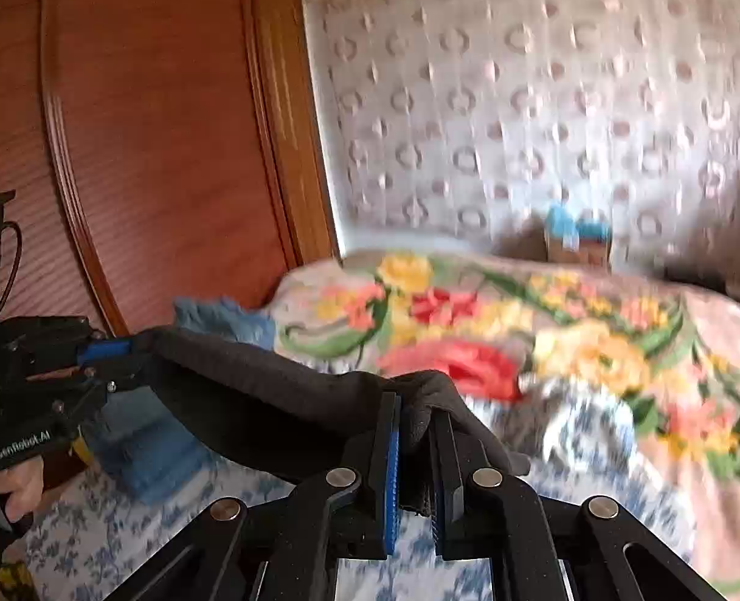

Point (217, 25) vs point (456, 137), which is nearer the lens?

point (217, 25)

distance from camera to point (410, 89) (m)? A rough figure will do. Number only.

1.8

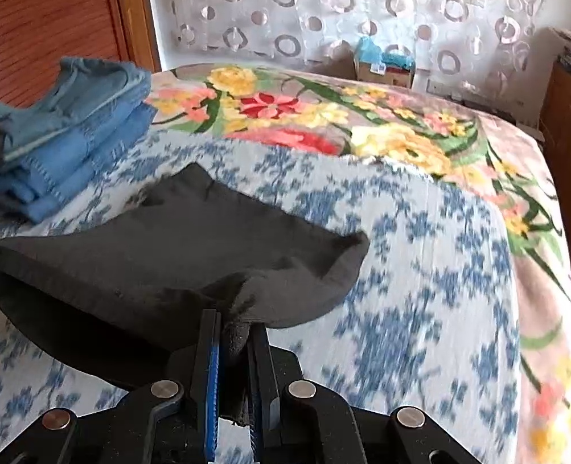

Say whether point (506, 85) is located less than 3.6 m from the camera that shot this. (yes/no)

yes

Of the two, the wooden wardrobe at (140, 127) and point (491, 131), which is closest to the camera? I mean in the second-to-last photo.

wooden wardrobe at (140, 127)

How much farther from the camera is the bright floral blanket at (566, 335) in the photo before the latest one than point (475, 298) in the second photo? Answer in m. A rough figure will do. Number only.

0.5

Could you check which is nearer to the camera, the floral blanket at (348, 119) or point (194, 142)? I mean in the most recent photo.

point (194, 142)

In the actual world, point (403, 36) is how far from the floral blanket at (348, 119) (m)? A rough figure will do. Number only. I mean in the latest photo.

1.0

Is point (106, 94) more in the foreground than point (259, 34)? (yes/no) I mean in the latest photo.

yes

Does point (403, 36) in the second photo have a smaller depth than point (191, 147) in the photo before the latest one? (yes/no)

no

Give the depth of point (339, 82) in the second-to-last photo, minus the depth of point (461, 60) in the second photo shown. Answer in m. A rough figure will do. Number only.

0.3

